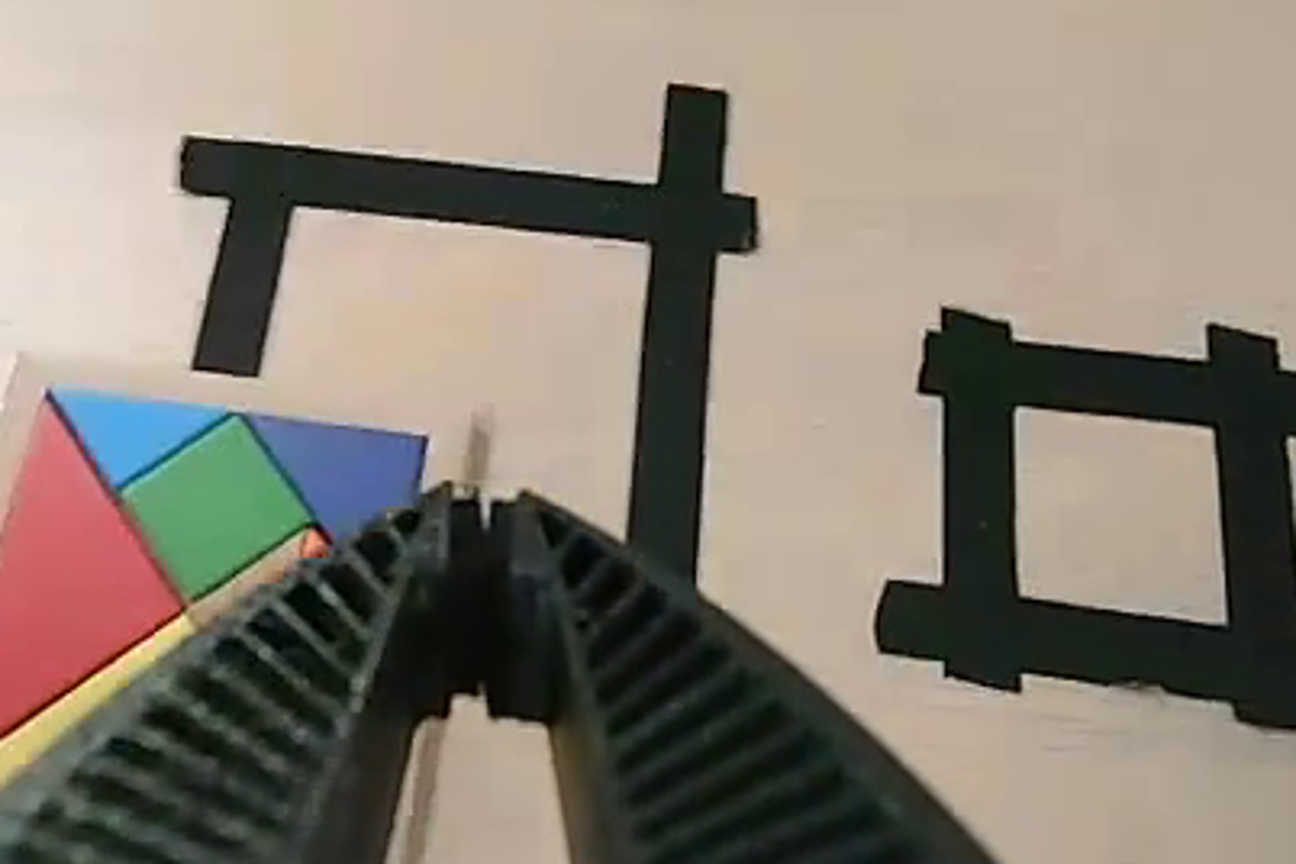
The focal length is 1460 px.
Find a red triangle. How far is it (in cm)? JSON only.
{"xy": [72, 591], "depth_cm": 36.1}
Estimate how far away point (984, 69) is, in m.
0.41
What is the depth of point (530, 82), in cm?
41.6
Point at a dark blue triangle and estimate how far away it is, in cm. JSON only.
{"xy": [353, 475], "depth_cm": 36.9}
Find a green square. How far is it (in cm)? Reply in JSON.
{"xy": [217, 507], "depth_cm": 36.7}
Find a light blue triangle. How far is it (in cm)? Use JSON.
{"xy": [124, 430], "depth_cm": 37.6}
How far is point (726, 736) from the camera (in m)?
0.10
